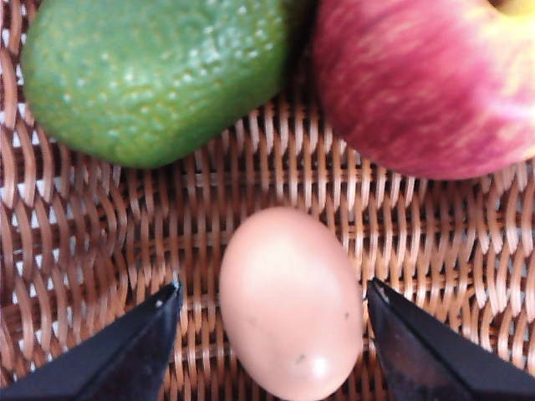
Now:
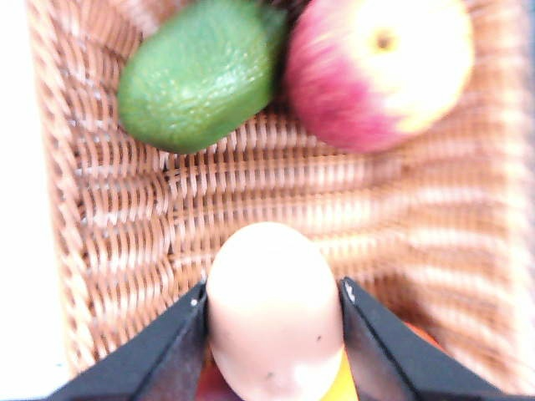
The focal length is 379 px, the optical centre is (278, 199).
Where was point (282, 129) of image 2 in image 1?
[300, 128]
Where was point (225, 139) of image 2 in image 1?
[212, 138]
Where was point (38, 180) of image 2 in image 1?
out of view
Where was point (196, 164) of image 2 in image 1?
[169, 175]
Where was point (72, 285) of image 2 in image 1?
out of view
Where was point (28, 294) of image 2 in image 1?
out of view
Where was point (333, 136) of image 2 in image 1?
[390, 161]
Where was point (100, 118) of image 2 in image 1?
[2, 107]
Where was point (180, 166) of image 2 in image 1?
[144, 176]
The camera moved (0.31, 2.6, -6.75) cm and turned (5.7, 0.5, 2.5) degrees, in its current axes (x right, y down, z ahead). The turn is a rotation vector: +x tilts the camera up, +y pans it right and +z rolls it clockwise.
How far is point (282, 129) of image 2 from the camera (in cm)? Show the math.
In image 1: (300, 128)
Lens distortion: small
With the camera's turn undone = (300, 128) rotated by (-5.7, -0.5, -2.5) degrees = (294, 166)
Shift in y = 166 - 129 = 37 px
Pixels from centre = 166 - 199 = -33 px
Depth = (focal length * move down - pixels from centre * move ahead) / shift = (379 * 2.6 - (-33) * (-6.75)) / 37 = (985.4 - 222.75) / 37 = 762.65 / 37 = 20.6 cm
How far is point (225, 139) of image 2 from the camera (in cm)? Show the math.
In image 1: (212, 138)
Lens distortion: small
With the camera's turn undone = (212, 138) rotated by (-5.7, -0.5, -2.5) degrees = (208, 179)
Shift in y = 179 - 139 = 40 px
Pixels from centre = 179 - 199 = -20 px
Depth = (focal length * move down - pixels from centre * move ahead) / shift = (379 * 2.6 - (-20) * (-6.75)) / 40 = (985.4 - 135) / 40 = 850.4 / 40 = 21.3 cm
